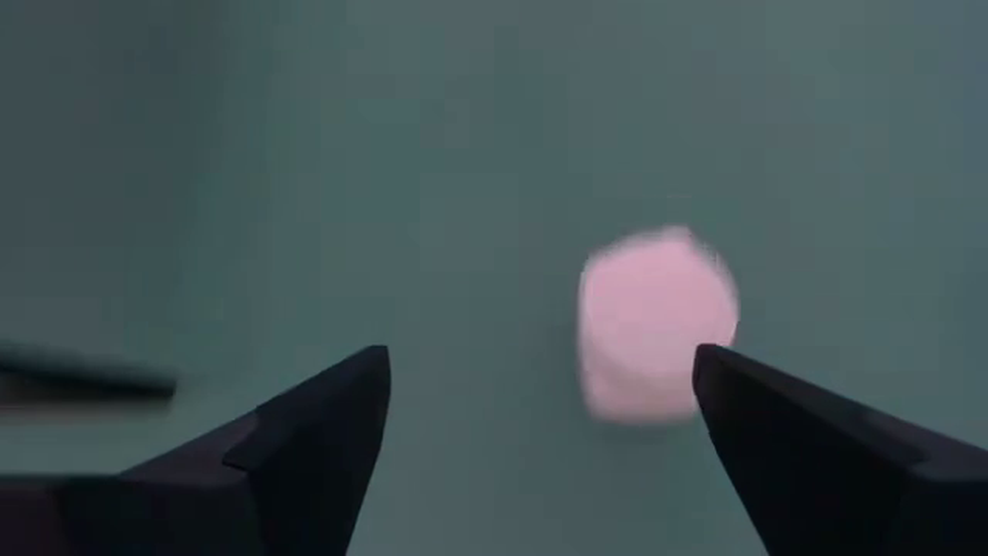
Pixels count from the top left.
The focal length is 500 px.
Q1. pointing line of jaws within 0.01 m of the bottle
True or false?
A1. False

